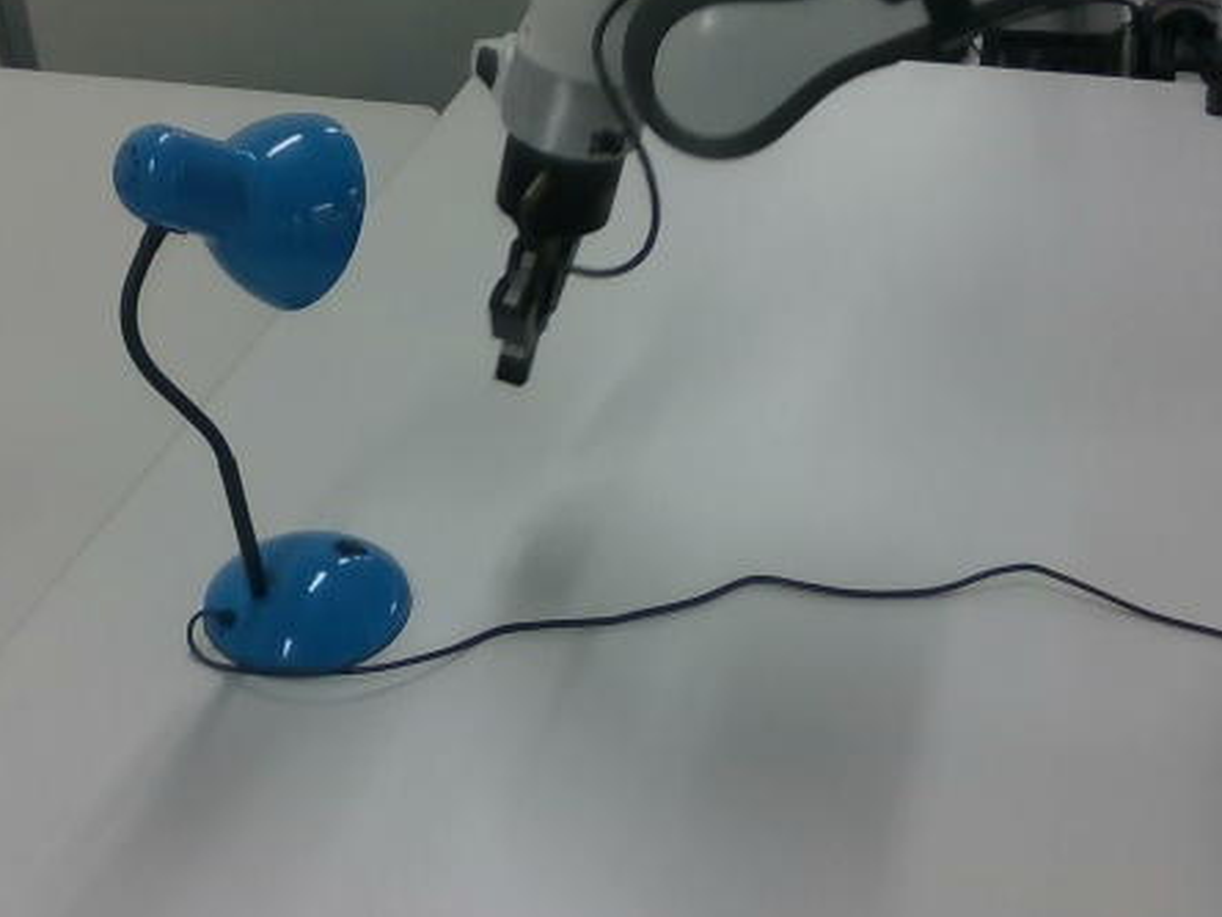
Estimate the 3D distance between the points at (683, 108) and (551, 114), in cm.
13.3
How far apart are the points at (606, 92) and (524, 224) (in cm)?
10.2
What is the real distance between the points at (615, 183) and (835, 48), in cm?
21.4
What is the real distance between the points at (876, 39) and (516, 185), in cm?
25.8
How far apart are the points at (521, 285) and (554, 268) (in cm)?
3.4
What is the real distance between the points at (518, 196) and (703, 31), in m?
0.21
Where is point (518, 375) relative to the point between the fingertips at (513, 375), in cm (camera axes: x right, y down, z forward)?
0.3, 0.1, -1.7
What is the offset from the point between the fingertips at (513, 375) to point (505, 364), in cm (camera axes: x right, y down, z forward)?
-0.7, -0.6, -1.8
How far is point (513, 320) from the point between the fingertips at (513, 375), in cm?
8.5
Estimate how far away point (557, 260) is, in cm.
105.7
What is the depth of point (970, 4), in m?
0.81
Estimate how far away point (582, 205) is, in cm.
102.0
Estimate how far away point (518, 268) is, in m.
1.04
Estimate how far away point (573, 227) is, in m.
1.03
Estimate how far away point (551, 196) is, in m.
1.02
